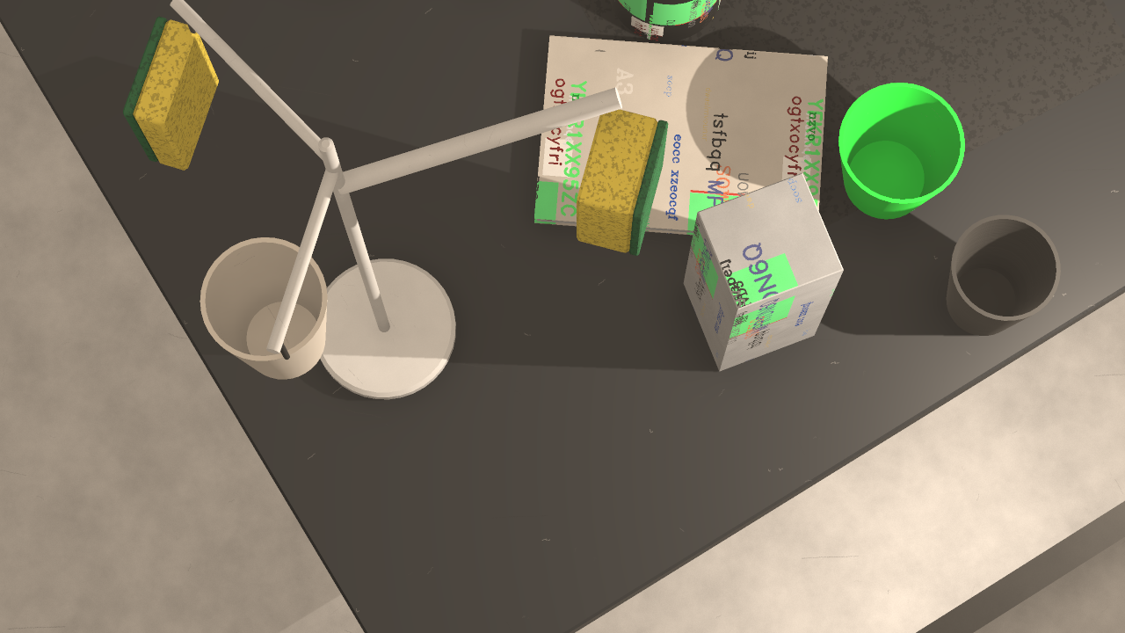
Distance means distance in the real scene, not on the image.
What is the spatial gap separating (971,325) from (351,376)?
45.3cm

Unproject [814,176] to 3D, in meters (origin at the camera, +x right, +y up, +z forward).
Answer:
(0.188, 0.104, 1.856)

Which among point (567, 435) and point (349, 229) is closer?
point (349, 229)

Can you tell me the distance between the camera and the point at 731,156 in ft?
6.101

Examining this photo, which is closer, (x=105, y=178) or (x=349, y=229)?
(x=349, y=229)

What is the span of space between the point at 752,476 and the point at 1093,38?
1.405 ft

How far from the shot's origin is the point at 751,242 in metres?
1.650

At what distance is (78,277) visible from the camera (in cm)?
250.0

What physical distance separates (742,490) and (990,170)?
1.010 feet

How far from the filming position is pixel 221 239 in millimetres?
1859

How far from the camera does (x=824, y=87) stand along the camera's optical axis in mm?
1872

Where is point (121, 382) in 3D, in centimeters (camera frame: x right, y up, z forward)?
(-43.8, -6.6, 247.6)

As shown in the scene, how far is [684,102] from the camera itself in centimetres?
186.9

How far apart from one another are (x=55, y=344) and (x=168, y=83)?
3.546 ft

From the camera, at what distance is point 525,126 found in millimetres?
1437

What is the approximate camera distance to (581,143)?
186.2 cm
